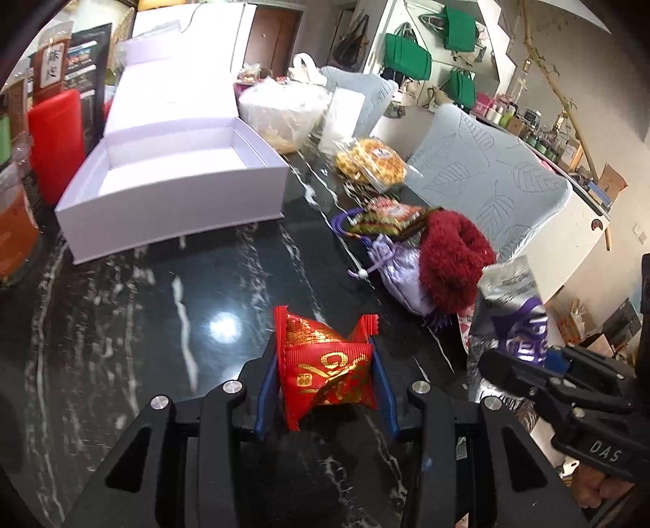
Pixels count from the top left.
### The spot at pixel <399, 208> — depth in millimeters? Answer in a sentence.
Looking through the camera, the spot at pixel <399, 208> is about 216mm away.

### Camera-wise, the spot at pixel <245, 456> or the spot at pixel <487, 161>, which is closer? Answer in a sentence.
Of the spot at pixel <245, 456> and the spot at pixel <487, 161>, nearest the camera position is the spot at pixel <245, 456>.

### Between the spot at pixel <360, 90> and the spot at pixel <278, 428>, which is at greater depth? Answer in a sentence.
Ranking the spot at pixel <360, 90> and the spot at pixel <278, 428> by depth, the farther comes out as the spot at pixel <360, 90>.

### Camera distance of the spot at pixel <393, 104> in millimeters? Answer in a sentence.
From where the picture was taken, the spot at pixel <393, 104> is about 1683mm away.

